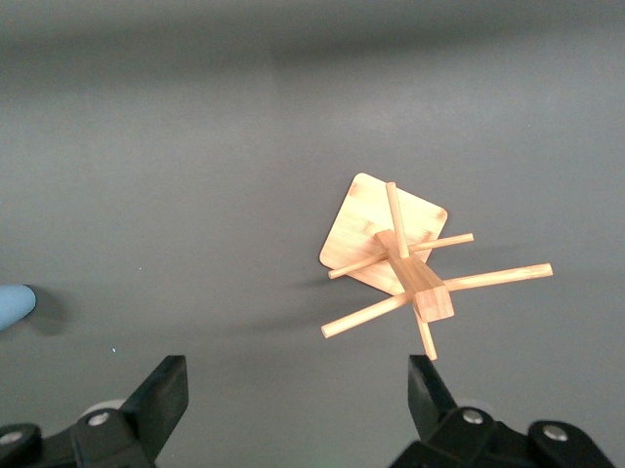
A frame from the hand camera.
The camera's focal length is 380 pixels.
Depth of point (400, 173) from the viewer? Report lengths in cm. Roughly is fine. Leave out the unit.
61
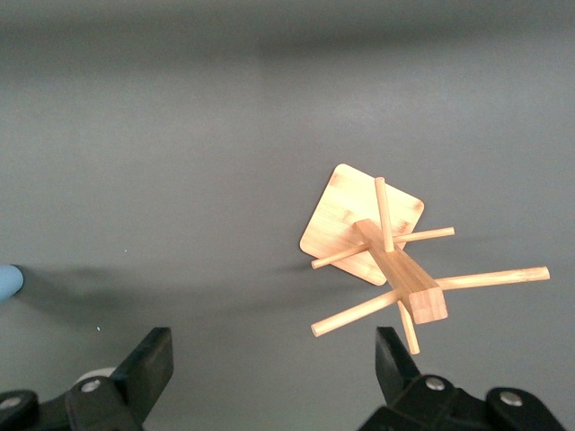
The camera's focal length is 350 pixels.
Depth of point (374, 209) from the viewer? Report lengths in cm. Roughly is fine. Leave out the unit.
58
